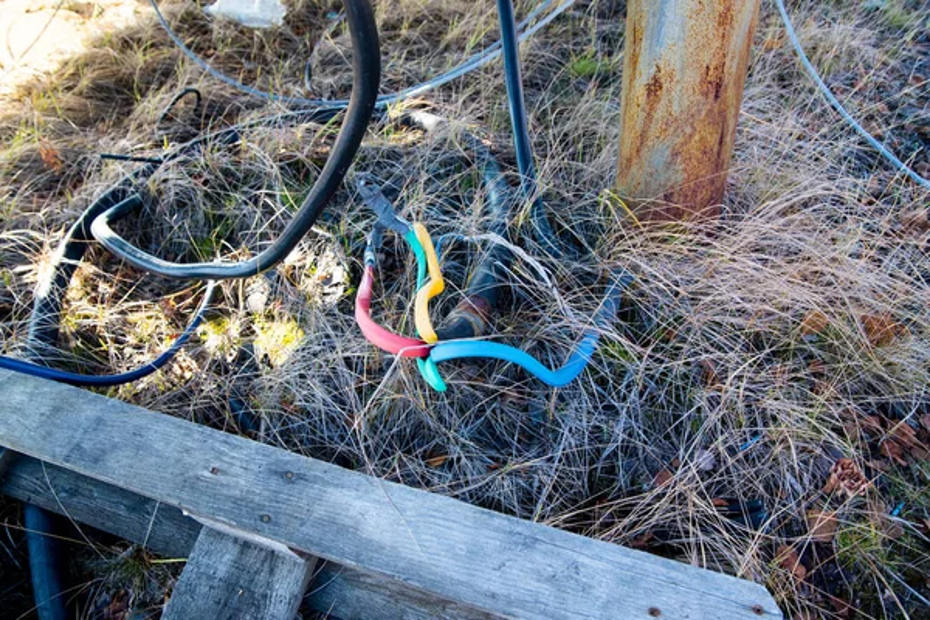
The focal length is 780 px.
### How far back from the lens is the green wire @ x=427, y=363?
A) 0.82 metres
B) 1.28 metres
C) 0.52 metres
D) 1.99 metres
B

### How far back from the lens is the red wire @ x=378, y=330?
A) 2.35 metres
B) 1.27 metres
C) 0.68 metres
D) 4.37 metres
B

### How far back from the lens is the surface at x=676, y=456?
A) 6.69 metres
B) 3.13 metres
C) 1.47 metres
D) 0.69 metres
C

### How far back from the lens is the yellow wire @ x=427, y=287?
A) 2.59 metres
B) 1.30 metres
B

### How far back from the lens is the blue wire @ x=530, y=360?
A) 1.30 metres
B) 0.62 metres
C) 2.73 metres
A

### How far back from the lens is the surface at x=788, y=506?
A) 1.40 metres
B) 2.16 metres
A

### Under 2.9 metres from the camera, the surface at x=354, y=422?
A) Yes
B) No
A

